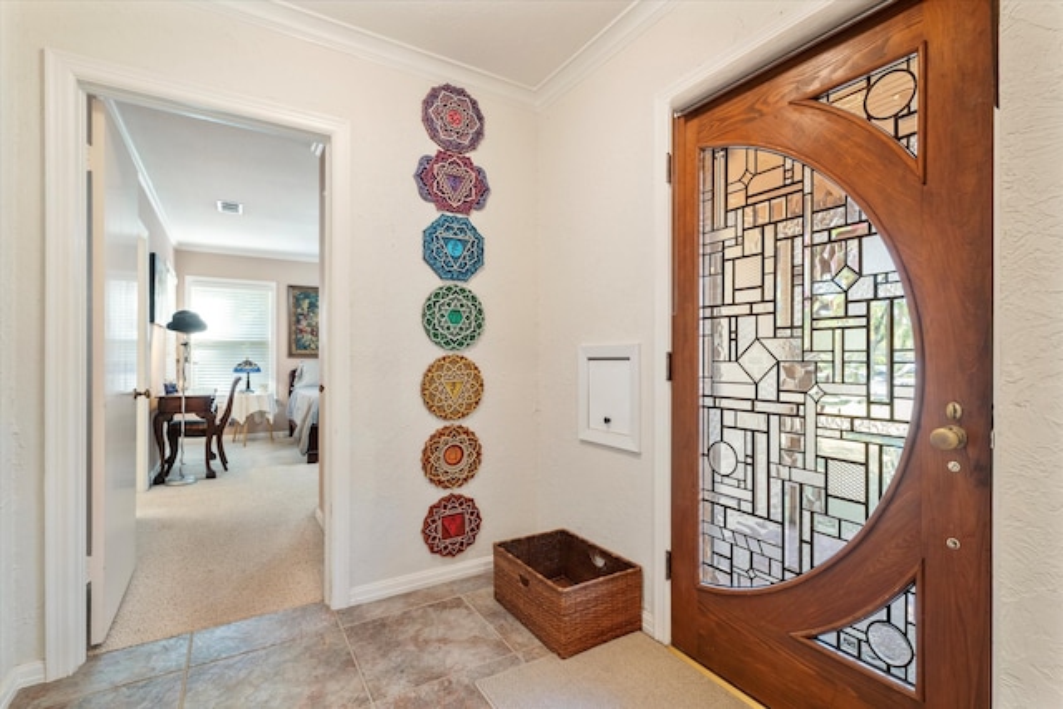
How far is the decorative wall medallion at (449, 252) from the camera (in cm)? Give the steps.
Opposite edges: (453, 214), (453, 281)
Real span ≈ 32.5 cm
Apparent span = 281 - 214 = 67 px
Focal length ≈ 490 px
Distance = focal length * real span / apparent span = 490 * 32.5 / 67 = 237.7 cm
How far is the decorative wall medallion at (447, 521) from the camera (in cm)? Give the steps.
Opposite edges: (451, 493), (451, 557)
Real span ≈ 31.5 cm
Apparent span = 557 - 493 = 64 px
Distance = focal length * real span / apparent span = 490 * 31.5 / 64 = 241.2 cm
